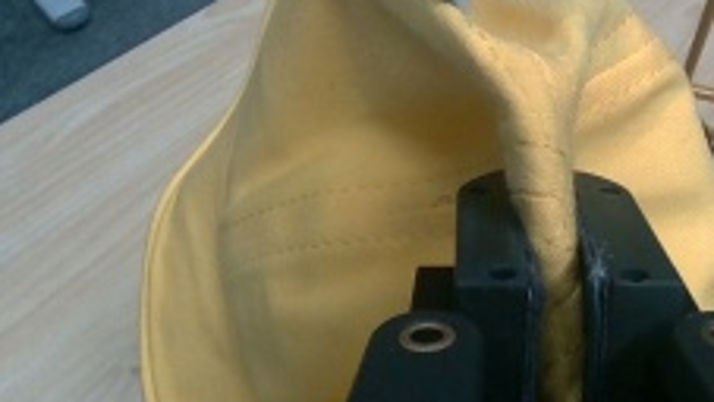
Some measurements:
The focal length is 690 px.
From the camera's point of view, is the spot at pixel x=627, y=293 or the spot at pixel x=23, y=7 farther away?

spot at pixel x=23, y=7

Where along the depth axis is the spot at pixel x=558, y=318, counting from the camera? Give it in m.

0.087

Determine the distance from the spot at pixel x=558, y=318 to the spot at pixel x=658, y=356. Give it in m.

0.017

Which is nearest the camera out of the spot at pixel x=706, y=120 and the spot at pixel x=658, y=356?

spot at pixel x=658, y=356

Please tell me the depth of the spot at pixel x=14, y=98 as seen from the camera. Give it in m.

1.330

